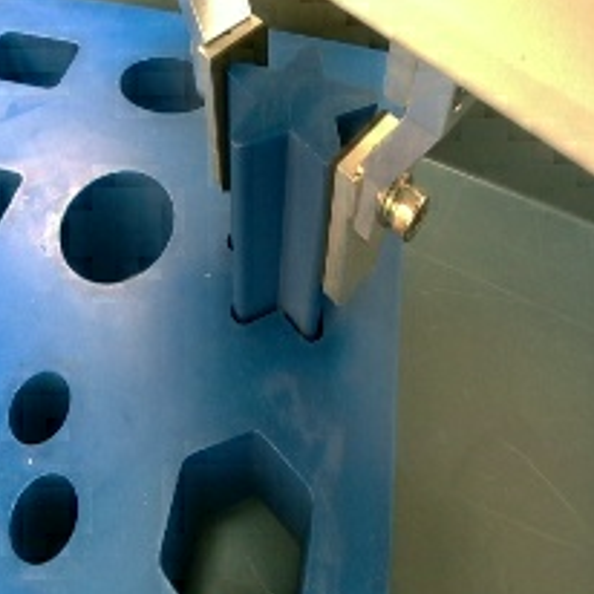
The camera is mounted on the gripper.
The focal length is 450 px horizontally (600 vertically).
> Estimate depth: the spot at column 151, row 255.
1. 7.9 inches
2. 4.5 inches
1
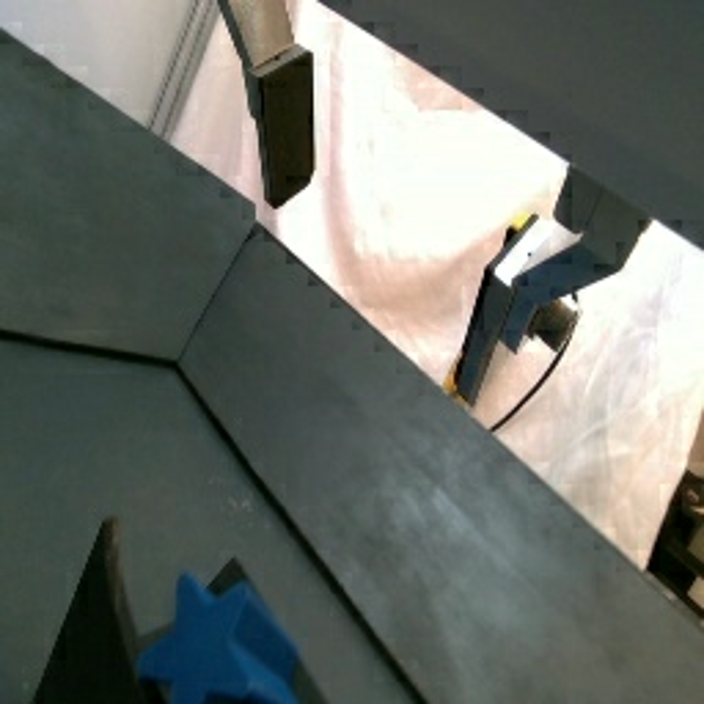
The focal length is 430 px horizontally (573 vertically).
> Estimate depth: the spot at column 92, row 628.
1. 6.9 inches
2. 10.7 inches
1
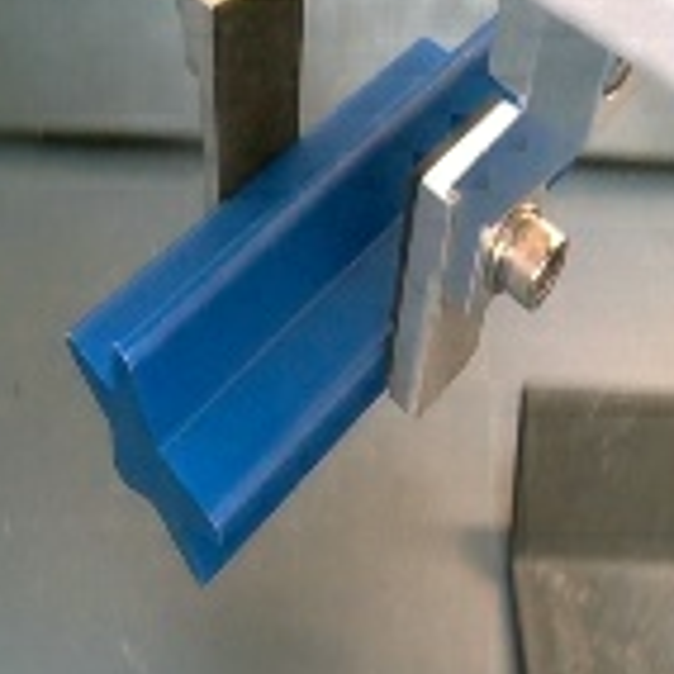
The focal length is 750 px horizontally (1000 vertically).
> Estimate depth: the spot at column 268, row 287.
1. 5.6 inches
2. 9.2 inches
1
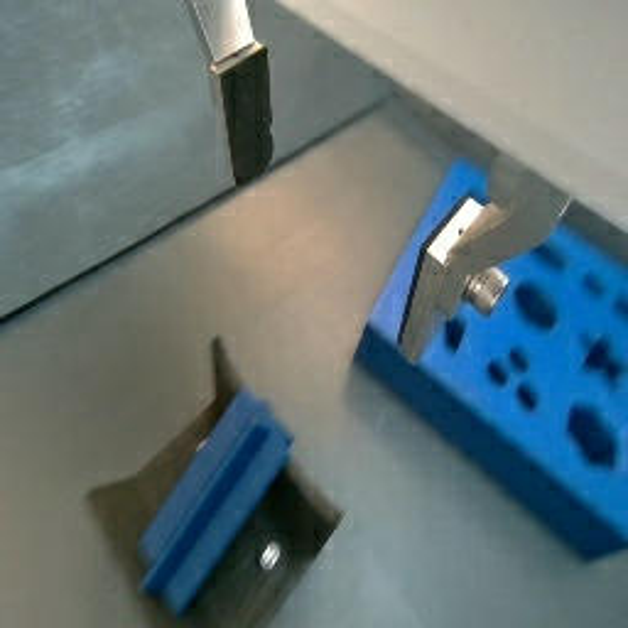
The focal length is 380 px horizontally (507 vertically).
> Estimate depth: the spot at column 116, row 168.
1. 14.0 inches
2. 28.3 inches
1
